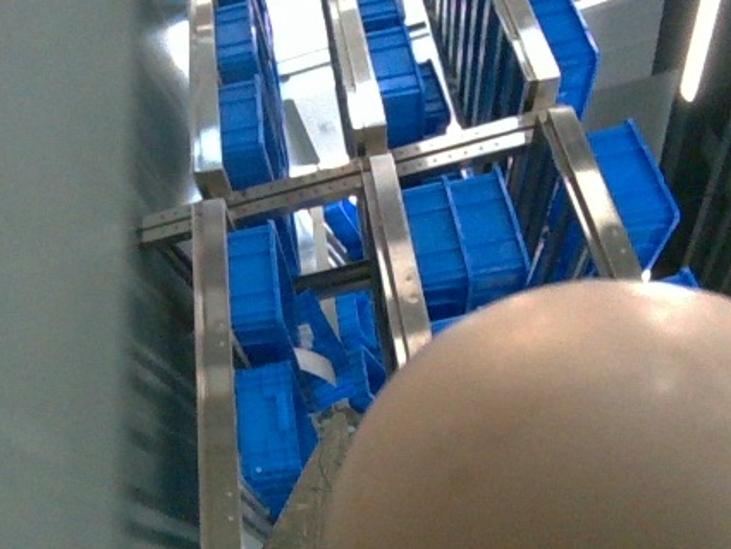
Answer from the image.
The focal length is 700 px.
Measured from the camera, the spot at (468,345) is 8.0 cm away.
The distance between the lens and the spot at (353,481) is 7.9 cm.
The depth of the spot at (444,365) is 8.0 cm.
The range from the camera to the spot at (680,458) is 6.7 cm.
